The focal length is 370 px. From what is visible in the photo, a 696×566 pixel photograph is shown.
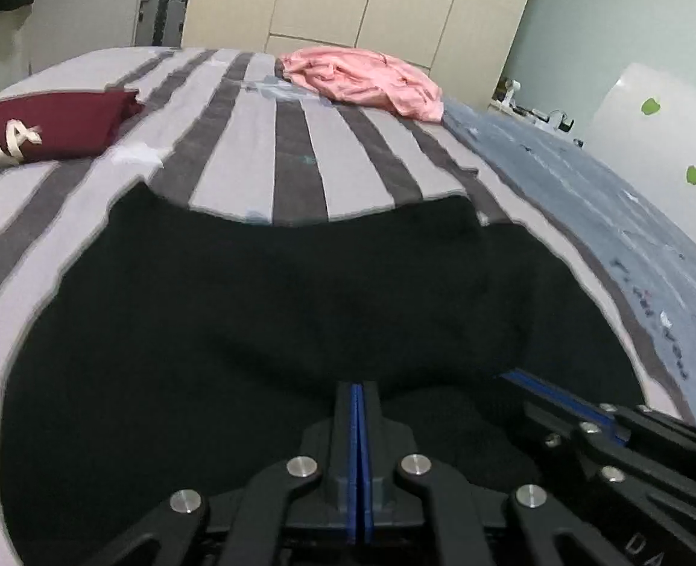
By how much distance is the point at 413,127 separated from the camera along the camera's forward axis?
57.2cm

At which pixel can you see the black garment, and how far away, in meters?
(270,309), 0.132 meters

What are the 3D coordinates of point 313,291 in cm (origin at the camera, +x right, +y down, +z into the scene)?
(-1.3, 0.3, 14.1)

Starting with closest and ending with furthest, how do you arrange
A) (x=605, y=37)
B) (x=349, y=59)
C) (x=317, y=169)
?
(x=317, y=169) → (x=349, y=59) → (x=605, y=37)

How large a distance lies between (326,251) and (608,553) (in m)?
0.146

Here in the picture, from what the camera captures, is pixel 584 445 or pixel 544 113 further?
pixel 544 113

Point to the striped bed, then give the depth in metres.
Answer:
(252, 140), 0.364 metres

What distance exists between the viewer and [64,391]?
0.276 ft

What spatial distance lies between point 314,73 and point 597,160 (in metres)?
1.272

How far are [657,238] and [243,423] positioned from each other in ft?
3.040

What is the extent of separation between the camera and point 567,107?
1.513m

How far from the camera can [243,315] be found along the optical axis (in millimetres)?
127

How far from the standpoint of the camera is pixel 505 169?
54.6 centimetres

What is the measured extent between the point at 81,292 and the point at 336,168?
0.280 meters

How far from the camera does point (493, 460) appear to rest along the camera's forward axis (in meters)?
0.120

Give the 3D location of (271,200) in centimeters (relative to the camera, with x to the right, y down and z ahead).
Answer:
(-5.8, -6.3, 27.3)

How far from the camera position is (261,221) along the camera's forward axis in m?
0.248

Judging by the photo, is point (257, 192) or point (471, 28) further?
point (471, 28)

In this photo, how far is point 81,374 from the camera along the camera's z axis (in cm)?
9.1
